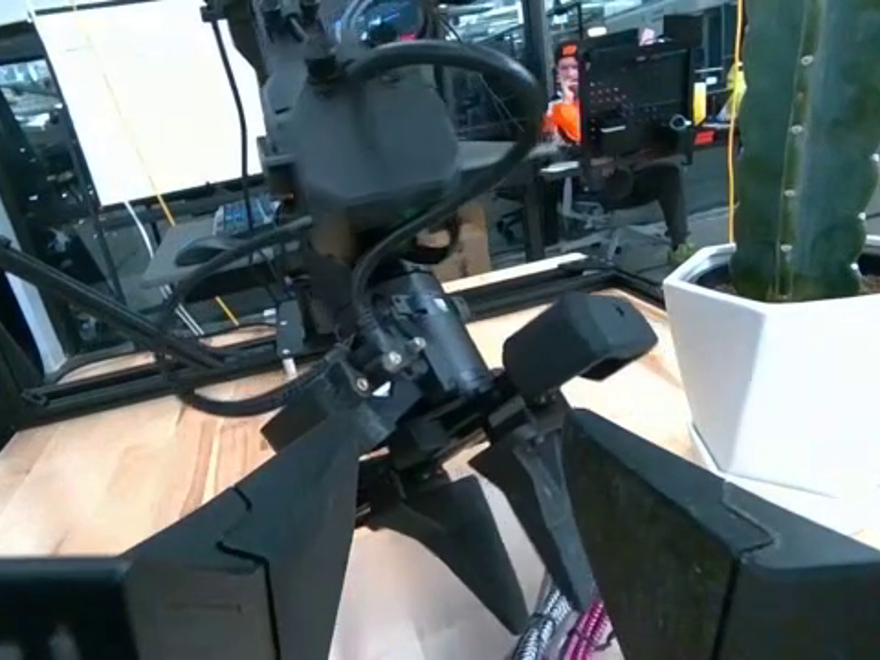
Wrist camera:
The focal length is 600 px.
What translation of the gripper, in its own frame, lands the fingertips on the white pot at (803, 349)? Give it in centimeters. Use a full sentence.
In the end effector's frame, the offset from the fingertips to the white pot at (803, 349) is 18.7 cm right, 5.8 cm down and 18.1 cm forward.

